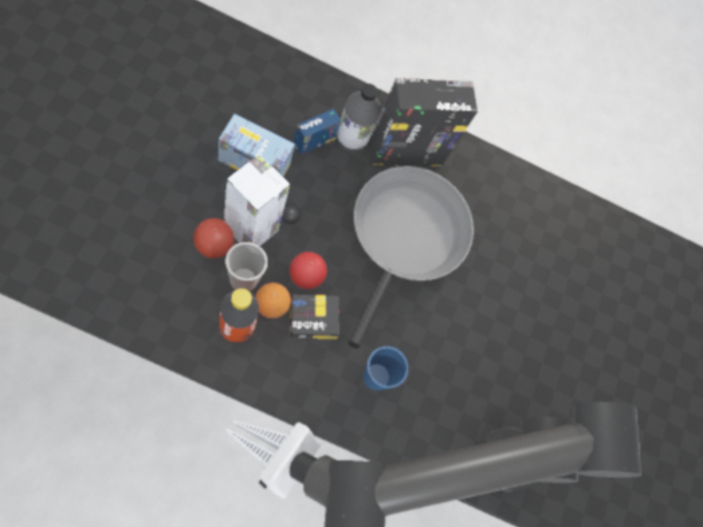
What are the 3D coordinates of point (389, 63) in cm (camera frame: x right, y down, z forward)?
(13.2, -68.9, 238.4)

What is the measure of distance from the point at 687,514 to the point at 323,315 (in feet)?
2.575

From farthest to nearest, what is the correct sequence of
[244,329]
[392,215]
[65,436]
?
1. [65,436]
2. [392,215]
3. [244,329]

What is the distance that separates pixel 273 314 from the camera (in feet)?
3.968

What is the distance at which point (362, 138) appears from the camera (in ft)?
4.460

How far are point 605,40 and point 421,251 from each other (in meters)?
1.731

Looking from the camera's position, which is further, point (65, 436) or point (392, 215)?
point (65, 436)

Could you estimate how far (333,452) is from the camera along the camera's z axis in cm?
188.0

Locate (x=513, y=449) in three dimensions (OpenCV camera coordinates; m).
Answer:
(0.220, 0.254, 0.923)

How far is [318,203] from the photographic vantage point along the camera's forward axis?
1.350 m

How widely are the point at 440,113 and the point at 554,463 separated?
2.108 ft

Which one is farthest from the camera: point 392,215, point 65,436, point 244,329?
point 65,436

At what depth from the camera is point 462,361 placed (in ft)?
4.242

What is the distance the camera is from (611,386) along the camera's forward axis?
1337 millimetres

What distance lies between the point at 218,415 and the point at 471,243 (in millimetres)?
910

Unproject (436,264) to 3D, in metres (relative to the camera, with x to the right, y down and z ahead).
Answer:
(0.168, 0.003, 1.350)

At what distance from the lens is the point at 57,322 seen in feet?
6.092

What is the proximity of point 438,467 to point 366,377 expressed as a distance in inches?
11.78

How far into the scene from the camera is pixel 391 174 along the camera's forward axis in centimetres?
136.5

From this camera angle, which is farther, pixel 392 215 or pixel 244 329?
pixel 392 215

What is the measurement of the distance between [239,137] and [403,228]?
361 mm

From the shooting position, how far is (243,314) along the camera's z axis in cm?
109.1
